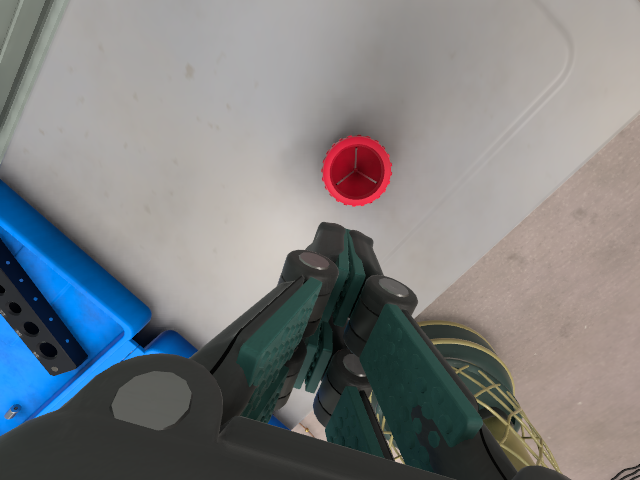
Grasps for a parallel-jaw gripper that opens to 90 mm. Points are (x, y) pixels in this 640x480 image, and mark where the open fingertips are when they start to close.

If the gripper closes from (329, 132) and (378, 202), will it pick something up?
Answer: Yes

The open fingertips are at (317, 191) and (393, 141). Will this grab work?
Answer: Yes

